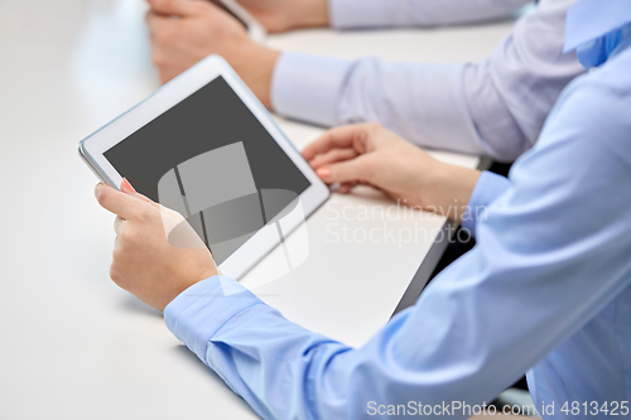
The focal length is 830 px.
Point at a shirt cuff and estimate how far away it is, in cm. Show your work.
Position in the image: (206, 310)
Edges: (173, 333), (242, 286)
Size in the image = sqrt((242 - 173)^2 + (333 - 286)^2) = 83 px
Actual size ≈ 8.7 cm
Distance from the camera = focal length * actual size / size in the image = 830 * 8.7 / 83 = 87.0 cm
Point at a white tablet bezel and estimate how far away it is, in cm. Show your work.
Position in the image: (167, 104)
Edges: (136, 106), (308, 215)
Size in the image = sqrt((308 - 136)^2 + (215 - 106)^2) = 204 px
Actual size ≈ 23.2 cm
Distance from the camera = focal length * actual size / size in the image = 830 * 23.2 / 204 = 94.4 cm
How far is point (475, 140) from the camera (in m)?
1.176
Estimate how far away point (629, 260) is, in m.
0.741
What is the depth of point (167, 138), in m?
0.915
